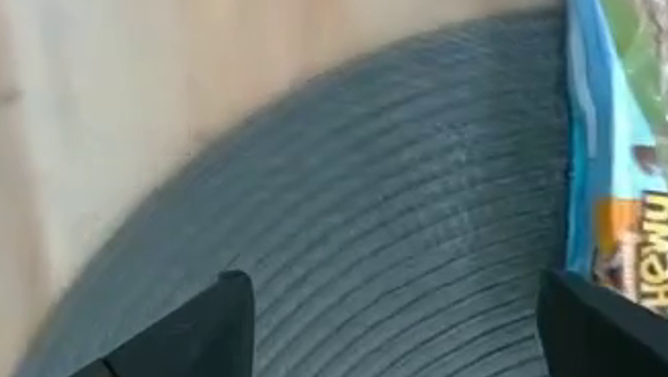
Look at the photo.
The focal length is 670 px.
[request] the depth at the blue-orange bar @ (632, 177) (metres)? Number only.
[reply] 0.157
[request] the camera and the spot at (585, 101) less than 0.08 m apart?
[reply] no
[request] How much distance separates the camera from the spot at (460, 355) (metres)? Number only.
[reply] 0.175
